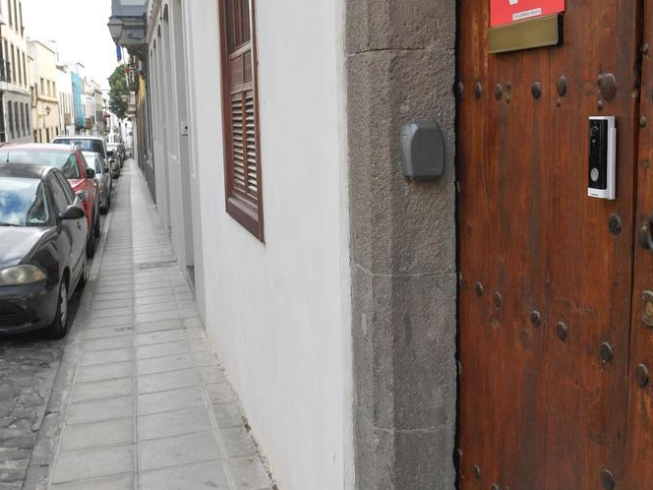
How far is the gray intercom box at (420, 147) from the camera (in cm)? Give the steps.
Opposite edges: (422, 121), (422, 181)
Physical span ~ 16.4 cm
Span in the image = 181 - 121 = 60 px
Focal length ~ 840 px
Depth = focal length * physical span / span in the image = 840 * 16.4 / 60 = 229.6 cm
